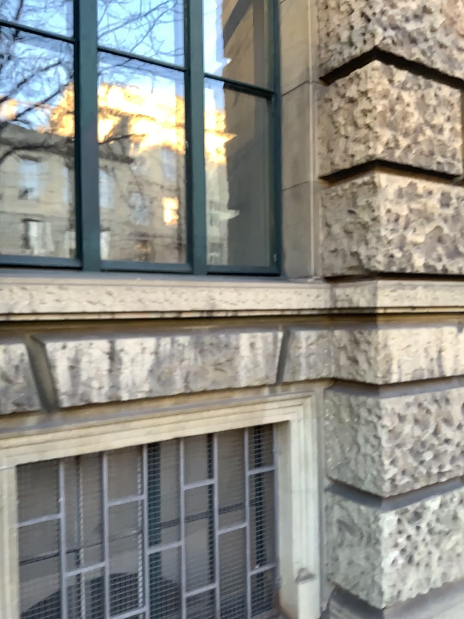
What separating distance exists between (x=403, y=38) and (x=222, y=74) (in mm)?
1573

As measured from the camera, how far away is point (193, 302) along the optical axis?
2154 mm

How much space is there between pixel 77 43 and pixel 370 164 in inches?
56.1

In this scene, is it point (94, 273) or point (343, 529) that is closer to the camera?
point (94, 273)

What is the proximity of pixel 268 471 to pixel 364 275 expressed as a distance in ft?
3.64

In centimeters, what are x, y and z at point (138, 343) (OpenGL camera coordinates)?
(-37, -16, -205)

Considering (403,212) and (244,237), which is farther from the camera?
(244,237)

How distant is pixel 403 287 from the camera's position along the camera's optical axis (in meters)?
2.42

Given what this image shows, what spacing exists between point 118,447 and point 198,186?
1.27 metres

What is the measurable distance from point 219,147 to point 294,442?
215 cm

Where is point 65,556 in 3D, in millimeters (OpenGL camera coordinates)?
(-672, -1026, -2102)

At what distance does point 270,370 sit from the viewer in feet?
7.85

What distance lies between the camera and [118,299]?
197cm

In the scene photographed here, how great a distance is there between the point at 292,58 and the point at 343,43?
0.33 metres

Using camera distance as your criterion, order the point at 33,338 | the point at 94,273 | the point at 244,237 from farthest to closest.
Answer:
the point at 244,237, the point at 94,273, the point at 33,338

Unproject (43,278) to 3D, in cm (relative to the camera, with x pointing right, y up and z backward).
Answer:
(-68, 9, -188)

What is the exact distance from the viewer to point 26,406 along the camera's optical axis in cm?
186

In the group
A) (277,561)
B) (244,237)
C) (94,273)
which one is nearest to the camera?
(94,273)

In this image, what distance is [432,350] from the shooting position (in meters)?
2.49

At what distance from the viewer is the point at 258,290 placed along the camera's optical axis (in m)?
2.30

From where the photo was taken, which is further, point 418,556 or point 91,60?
point 418,556

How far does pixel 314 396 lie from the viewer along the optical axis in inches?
100

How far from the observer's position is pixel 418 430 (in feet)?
8.08
